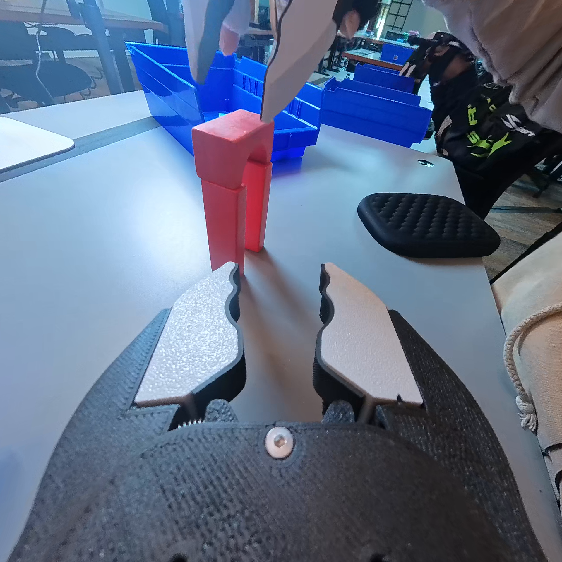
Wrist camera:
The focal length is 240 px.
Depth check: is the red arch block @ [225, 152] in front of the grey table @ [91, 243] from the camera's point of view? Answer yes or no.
Yes.

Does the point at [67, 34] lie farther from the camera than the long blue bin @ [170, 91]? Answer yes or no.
Yes.

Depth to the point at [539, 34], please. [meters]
0.192 meters.

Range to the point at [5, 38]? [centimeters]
124.8 centimeters.

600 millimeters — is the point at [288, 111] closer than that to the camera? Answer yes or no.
Yes.

